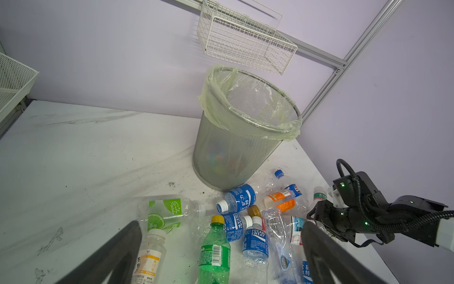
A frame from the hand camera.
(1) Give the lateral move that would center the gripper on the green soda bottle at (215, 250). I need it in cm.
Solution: left 1.2
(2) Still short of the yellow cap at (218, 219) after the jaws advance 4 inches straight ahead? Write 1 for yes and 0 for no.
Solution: 1
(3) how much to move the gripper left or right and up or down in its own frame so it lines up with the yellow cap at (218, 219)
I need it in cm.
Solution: left 0.7, down 22.9
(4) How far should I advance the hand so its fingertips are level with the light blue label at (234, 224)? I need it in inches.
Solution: 8.2
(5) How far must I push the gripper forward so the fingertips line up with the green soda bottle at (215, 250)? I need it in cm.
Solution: 12.5
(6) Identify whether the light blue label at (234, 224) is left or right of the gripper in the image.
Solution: right
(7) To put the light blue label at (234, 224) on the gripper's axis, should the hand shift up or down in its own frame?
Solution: down
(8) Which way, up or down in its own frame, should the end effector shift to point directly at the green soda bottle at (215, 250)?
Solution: down
